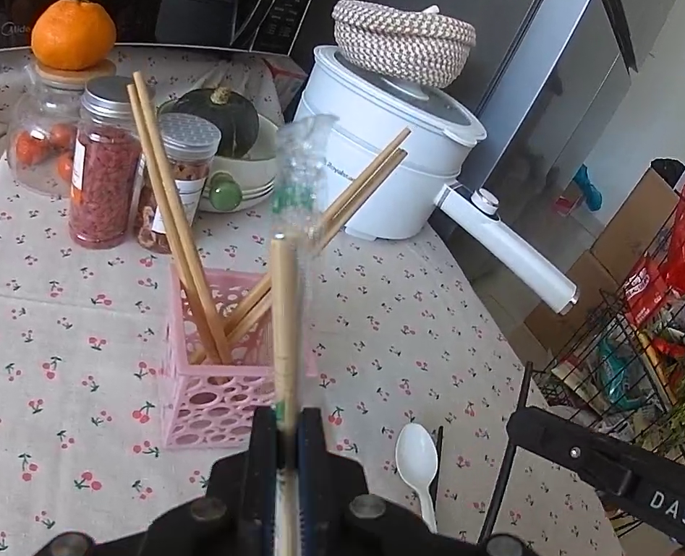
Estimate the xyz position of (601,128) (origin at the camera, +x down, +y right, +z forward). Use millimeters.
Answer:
(-450, 780, 1110)

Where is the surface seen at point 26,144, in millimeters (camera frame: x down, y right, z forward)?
(-140, -305, 343)

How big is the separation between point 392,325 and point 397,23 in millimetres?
326

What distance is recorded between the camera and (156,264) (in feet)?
1.231

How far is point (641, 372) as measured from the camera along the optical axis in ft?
1.587

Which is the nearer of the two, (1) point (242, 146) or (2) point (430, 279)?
(1) point (242, 146)

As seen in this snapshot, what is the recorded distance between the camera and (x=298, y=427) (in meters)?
0.110

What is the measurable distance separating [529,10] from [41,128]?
660 mm

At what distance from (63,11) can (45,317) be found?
0.896 feet

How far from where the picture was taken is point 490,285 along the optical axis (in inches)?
50.81

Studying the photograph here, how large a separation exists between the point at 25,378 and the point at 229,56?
57.4 cm

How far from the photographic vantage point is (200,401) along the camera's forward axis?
0.762 feet

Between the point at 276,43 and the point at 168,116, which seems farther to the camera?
the point at 276,43

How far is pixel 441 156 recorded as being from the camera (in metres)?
0.478

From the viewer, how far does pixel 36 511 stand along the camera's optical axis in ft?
0.613

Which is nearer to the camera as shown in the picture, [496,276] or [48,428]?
[48,428]

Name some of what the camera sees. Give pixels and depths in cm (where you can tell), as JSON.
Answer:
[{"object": "white electric pot", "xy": [408, 194], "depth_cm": 50.8}, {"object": "squash", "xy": [233, 152], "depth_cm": 43.9}, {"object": "holder stand spice jars", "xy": [99, 173], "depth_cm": 30.6}, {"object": "clear wrapper", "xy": [283, 317]}, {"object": "pink holder", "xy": [218, 389], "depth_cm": 22.5}]

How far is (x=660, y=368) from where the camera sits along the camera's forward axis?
0.460 m
